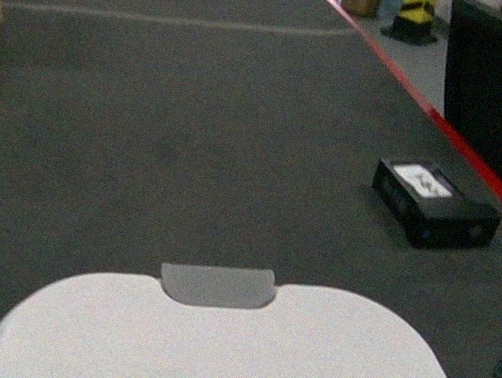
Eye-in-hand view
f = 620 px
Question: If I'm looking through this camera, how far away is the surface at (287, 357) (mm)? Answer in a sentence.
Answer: The surface at (287, 357) has a depth from the camera of 308 mm.

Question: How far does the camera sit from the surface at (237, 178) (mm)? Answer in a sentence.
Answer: The camera sees the surface at (237, 178) at a depth of 787 mm.

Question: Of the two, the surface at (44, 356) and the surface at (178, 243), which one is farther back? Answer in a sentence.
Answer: Between the surface at (44, 356) and the surface at (178, 243), the one lying at greater depth is the surface at (178, 243).

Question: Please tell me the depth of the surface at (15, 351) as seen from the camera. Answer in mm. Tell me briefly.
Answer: The scene depth at the surface at (15, 351) is 279 mm.

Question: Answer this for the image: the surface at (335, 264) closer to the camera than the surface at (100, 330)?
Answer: no

